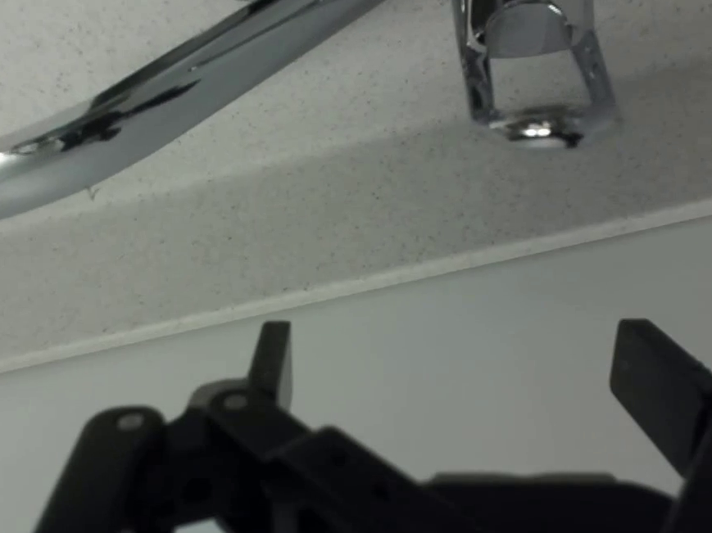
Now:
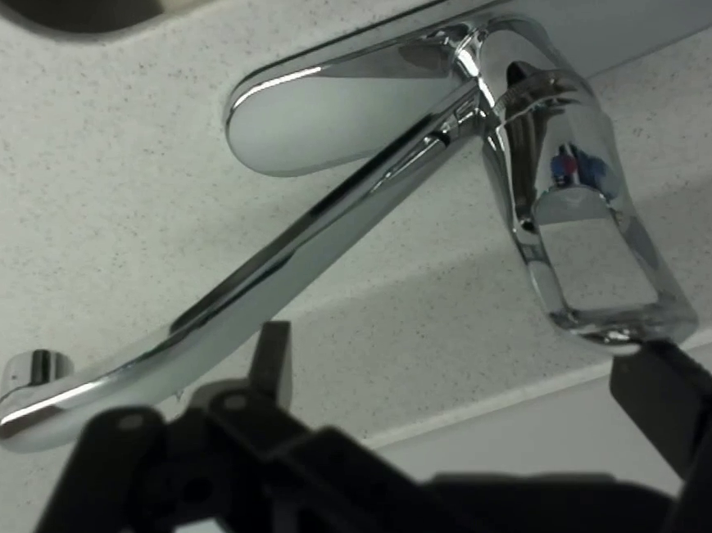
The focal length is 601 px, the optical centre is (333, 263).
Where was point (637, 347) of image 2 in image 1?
[557, 142]
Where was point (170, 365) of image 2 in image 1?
[81, 153]
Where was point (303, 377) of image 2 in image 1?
[253, 229]
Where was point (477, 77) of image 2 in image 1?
out of view
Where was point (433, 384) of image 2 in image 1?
[382, 244]
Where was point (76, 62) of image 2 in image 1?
out of view
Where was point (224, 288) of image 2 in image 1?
[143, 76]
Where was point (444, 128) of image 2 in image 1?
out of view
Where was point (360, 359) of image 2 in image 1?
[313, 215]
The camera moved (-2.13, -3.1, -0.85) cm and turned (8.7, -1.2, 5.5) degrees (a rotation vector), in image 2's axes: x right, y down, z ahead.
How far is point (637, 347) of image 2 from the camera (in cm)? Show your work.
Match in image 1: (557, 142)
Lens distortion: small
Corrected for the turn = (557, 142) rotated by (-8.7, 1.2, -5.5) degrees = (558, 213)
Shift in y = 213 − 347 = -134 px
Pixels from centre = 213 − 263 = -50 px
Depth = (focal length × move down − pixels from centre × move ahead) ÷ shift = (601 × (-3.1) − (-50) × (-0.85)) ÷ (-134) = (-1863.1 − 42.5) ÷ (-134) = -1905.6 ÷ (-134) = 14.2 cm
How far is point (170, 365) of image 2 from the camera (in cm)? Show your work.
Match in image 1: (81, 153)
Lens distortion: small
Corrected for the turn = (81, 153) rotated by (-8.7, 1.2, -5.5) degrees = (94, 269)
Shift in y = 269 − 365 = -96 px
Pixels from centre = 269 − 263 = 6 px
Depth = (focal length × move down − pixels from centre × move ahead) ÷ shift = (601 × (-3.1) − 6 × (-0.85)) ÷ (-96) = (-1863.1 − (-5.1)) ÷ (-96) = -1858 ÷ (-96) = 19.4 cm
